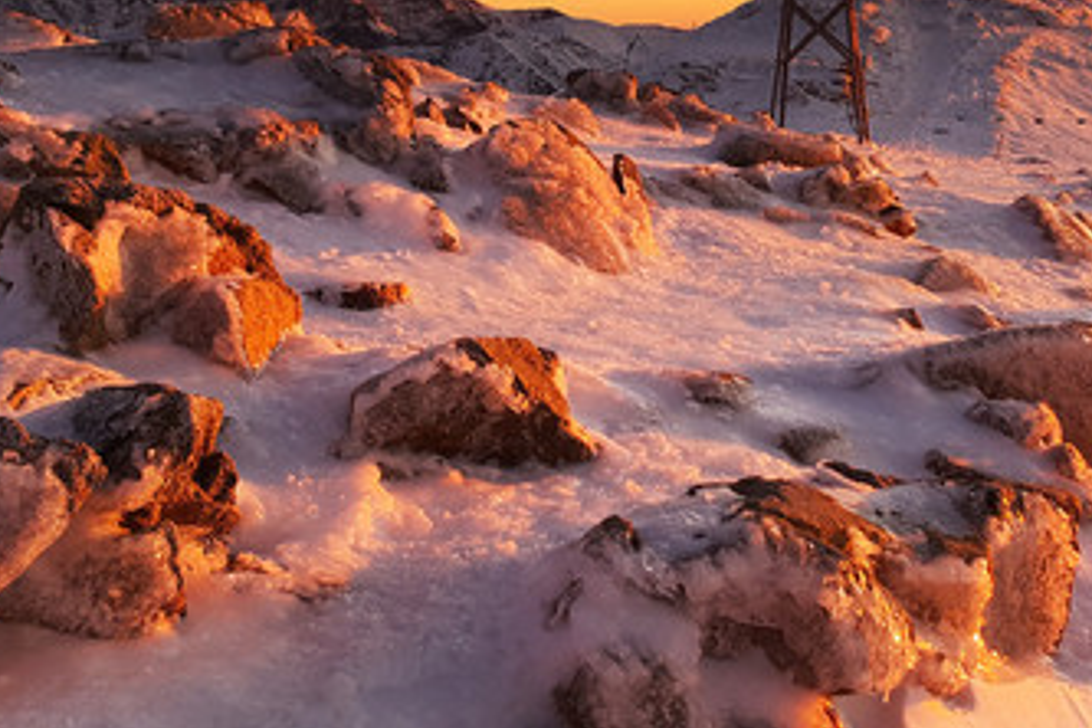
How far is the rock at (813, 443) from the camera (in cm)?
532.8
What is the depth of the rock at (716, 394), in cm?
560.5
